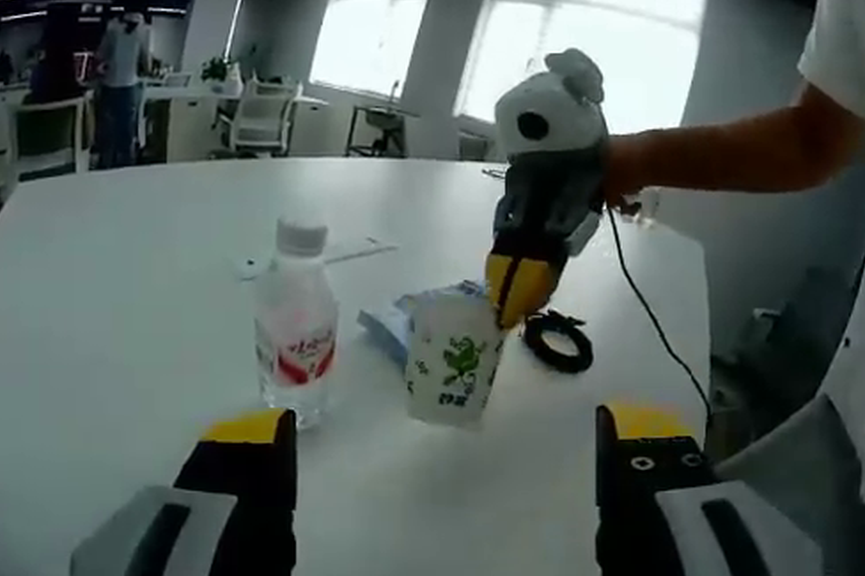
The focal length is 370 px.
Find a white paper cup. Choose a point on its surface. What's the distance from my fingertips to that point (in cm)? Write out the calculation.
Where the fingertips would meet: at (439, 391), depth ≈ 12.4 cm
White paper cup: at (454, 355), depth ≈ 22.9 cm
Ahead = object depth - fingertip depth = 22.9 - 12.4 = 10.5 cm
Right of the fingertips ≈ 0.8 cm
Down from the fingertips ≈ 1.8 cm
Straight-line distance = √(ahead² + right² + down²) = √(10.5² + 0.8² + 1.8²) = 10.7 cm
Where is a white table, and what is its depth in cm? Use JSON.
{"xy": [135, 288], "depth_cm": 33.8}
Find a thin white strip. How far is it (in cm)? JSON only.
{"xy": [339, 252], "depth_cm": 57.5}
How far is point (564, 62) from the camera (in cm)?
24.0
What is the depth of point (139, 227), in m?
0.456
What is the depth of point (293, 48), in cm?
431.5
